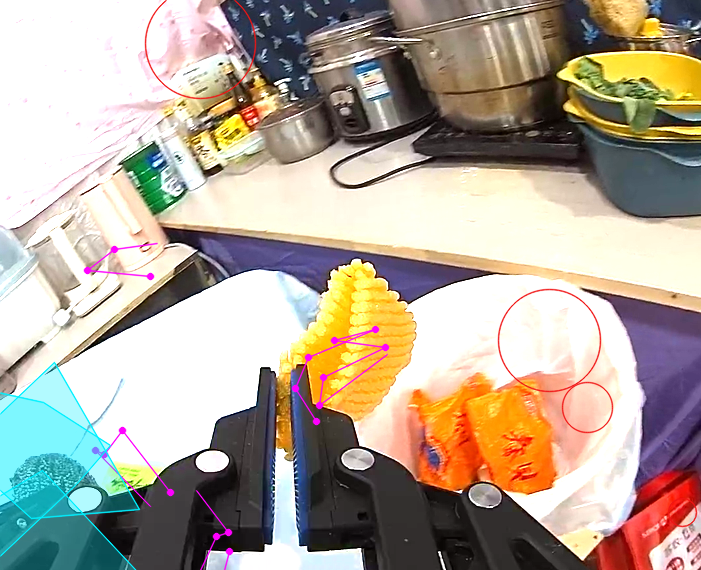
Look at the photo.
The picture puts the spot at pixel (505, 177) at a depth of 530 millimeters.
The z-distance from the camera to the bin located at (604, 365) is 298 millimeters.
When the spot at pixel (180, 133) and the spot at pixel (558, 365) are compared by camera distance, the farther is the spot at pixel (180, 133).
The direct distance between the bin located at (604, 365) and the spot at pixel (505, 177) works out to 315 millimeters.
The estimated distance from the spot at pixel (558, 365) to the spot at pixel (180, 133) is 1078 millimeters.
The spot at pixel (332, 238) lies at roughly 559 millimeters from the camera.
